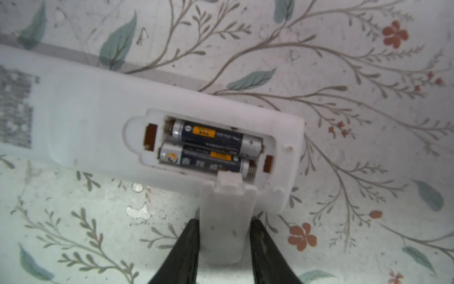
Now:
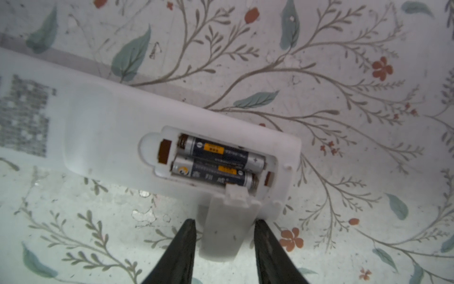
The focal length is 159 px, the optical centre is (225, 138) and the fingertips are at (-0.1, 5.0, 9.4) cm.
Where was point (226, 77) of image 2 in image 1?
[217, 58]
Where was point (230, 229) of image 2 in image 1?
[227, 222]
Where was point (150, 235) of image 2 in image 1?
[146, 234]
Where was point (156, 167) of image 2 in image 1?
[142, 154]
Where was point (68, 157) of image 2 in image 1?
[53, 148]
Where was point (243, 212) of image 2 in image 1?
[238, 201]
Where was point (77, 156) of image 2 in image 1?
[61, 146]
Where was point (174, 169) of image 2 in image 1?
[162, 156]
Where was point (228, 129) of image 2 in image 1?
[218, 108]
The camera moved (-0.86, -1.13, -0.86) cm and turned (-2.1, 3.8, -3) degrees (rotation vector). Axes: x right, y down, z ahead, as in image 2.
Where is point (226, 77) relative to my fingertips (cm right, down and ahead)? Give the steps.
Match in image 1: (217, 58)
Lens distortion: small
Corrected for the turn = (217, 58) rotated by (2.1, -3.8, 3) degrees = (211, 50)
Parallax in y = 50 - 77 = -27 px
Pixels from centre = 50 - 138 = -88 px
Depth = (focal length * move down - pixels from centre * move ahead) / parallax = (159 * (-1.13) - (-88) * (-0.86)) / (-27) = (-179.67 - 75.68) / (-27) = -255.35 / (-27) = 9.5 cm
Right of the camera: about 0.0 cm
Down from the camera: about -3.4 cm
Offset = (right, down, depth) - fingertips = (0.0, -3.4, 9.5) - (-0.1, 5.0, 9.4) = (0.1, -8.4, 0.1) cm
Between the fingers? no
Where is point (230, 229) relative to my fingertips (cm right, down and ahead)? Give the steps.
Match in image 1: (227, 222)
Lens distortion: small
Corrected for the turn = (227, 222) rotated by (2.1, -3.8, 3) degrees = (212, 215)
Parallax in x = 212 - 230 = -18 px
Pixels from centre = 212 - 225 = -13 px
Depth = (focal length * move right - pixels from centre * move ahead) / parallax = (159 * (-0.86) - (-13) * (-0.86)) / (-18) = (-136.74 - 11.18) / (-18) = -147.92 / (-18) = 8.2 cm
Right of the camera: about 0.2 cm
Down from the camera: about 4.4 cm
Offset = (right, down, depth) - fingertips = (0.2, 4.4, 8.2) - (-0.1, 5.0, 9.4) = (0.3, -0.6, -1.2) cm
Between the fingers? maybe
